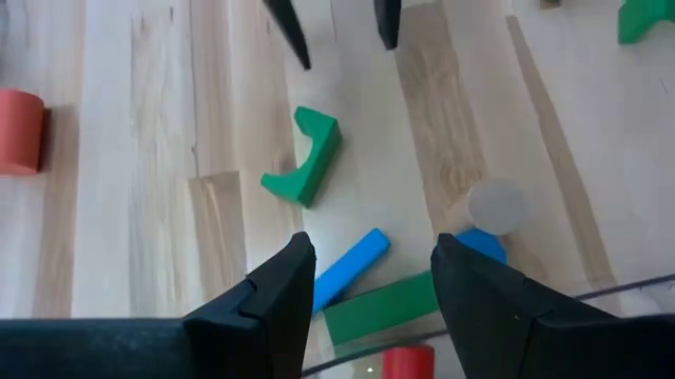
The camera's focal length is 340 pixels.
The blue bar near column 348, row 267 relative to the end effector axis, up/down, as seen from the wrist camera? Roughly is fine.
0.06 m down
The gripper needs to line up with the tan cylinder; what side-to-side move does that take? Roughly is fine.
0.07 m to the right
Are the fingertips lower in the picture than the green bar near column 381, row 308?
no
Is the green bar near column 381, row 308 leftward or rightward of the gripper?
right
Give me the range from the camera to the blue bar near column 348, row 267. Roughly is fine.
0.21 m
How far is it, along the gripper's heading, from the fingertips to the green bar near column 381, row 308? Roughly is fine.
0.07 m
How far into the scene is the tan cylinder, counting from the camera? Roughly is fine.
0.17 m
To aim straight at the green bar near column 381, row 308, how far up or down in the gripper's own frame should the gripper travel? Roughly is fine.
0.08 m down
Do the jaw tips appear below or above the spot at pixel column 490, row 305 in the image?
above
